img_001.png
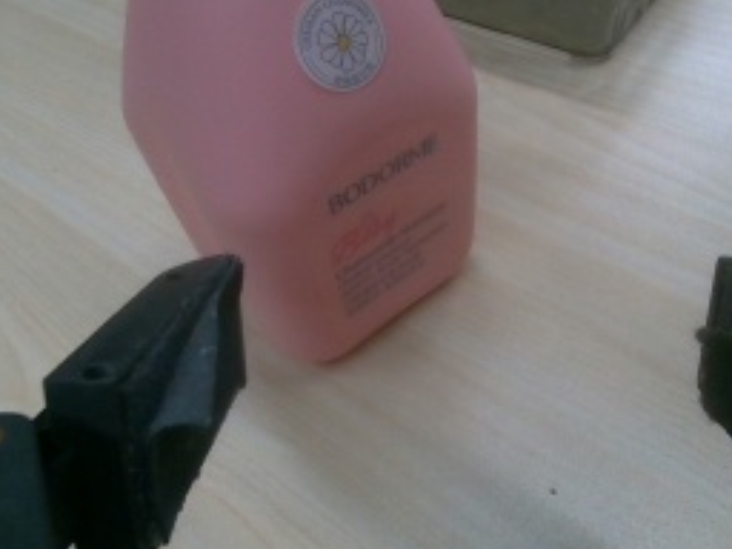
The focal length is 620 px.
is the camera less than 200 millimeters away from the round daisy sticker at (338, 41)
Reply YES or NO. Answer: YES.
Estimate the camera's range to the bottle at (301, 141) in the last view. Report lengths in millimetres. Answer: 117
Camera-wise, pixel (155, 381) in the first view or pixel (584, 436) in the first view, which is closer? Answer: pixel (155, 381) in the first view
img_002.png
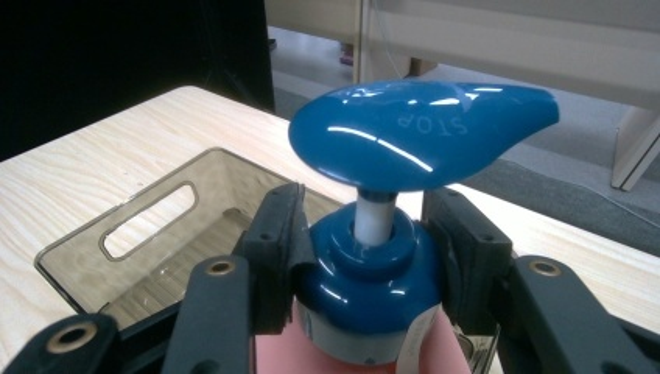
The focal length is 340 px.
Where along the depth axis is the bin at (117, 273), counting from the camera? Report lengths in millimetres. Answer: 264
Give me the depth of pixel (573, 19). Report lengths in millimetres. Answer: 1084
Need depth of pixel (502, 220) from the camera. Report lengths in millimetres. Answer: 337
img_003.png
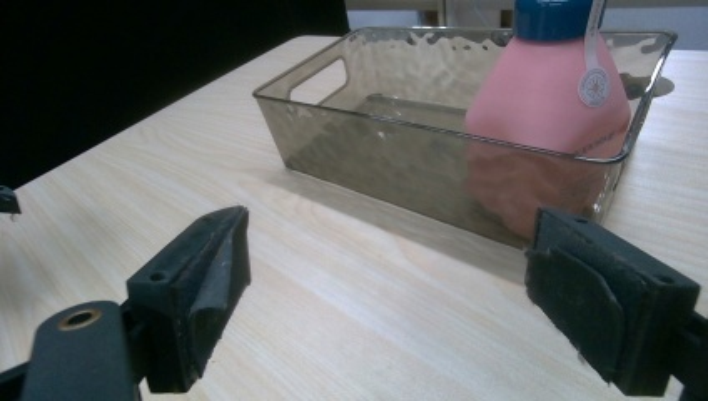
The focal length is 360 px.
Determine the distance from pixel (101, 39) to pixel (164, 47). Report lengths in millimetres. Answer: 162
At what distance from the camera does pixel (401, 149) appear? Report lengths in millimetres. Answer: 226
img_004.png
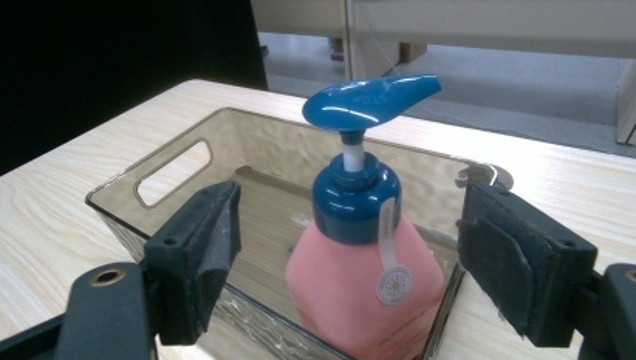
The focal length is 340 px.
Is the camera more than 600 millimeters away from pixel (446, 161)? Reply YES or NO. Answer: NO.
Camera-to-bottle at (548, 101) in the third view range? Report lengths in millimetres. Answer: 167
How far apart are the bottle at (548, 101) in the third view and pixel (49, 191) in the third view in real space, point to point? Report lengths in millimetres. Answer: 500
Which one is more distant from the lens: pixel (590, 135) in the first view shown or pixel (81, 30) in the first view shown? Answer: pixel (81, 30) in the first view shown
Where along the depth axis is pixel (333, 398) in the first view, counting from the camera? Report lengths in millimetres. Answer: 172
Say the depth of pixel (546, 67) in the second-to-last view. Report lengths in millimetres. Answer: 164
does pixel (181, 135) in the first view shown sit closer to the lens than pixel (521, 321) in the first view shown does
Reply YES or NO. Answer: YES.
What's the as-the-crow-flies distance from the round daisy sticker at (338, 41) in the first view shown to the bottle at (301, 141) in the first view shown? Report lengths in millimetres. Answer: 19
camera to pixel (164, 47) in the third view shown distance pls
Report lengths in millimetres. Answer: 985
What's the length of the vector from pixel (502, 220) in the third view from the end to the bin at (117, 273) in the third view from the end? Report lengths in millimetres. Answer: 349
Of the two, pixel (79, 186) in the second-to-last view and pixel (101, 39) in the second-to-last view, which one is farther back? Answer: pixel (101, 39) in the second-to-last view
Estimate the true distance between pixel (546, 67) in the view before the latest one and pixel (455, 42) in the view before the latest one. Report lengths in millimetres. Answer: 178
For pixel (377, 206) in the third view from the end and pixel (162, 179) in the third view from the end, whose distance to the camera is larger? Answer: pixel (162, 179) in the third view from the end
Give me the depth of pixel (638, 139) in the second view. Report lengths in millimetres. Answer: 1237
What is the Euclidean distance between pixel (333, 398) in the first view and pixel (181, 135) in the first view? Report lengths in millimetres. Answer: 83
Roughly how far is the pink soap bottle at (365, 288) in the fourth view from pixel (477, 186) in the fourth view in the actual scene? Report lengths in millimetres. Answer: 69
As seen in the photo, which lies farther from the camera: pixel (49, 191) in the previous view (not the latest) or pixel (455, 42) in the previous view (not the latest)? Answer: pixel (49, 191) in the previous view (not the latest)
